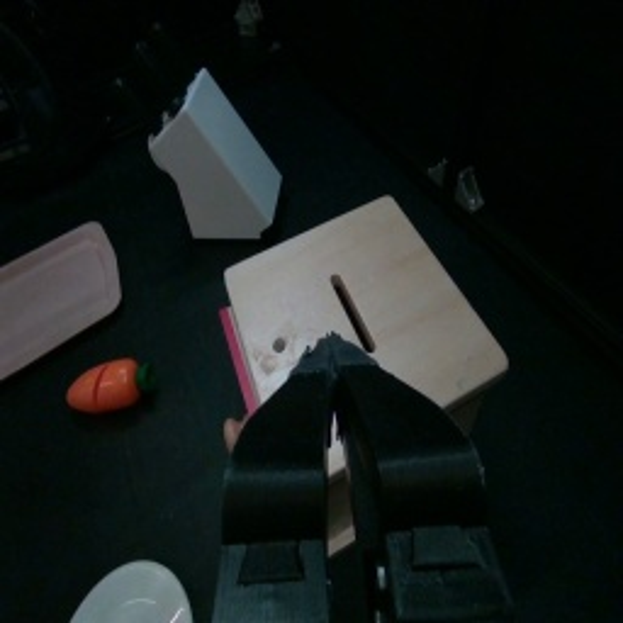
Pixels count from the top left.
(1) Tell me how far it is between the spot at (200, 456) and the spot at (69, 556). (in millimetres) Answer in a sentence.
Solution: Between the spot at (200, 456) and the spot at (69, 556), the distance is 115 millimetres.
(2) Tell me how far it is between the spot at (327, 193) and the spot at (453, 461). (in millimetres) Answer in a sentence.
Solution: Between the spot at (327, 193) and the spot at (453, 461), the distance is 489 millimetres.
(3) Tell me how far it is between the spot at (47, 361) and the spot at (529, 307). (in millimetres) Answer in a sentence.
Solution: Between the spot at (47, 361) and the spot at (529, 307), the distance is 526 millimetres.
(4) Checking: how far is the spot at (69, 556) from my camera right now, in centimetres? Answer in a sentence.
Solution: From the viewpoint of this photo, the spot at (69, 556) is 31 centimetres away.
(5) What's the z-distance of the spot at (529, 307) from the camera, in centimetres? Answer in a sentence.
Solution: In this image, the depth of the spot at (529, 307) is roughly 41 centimetres.
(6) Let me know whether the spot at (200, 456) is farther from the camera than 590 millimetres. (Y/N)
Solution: N
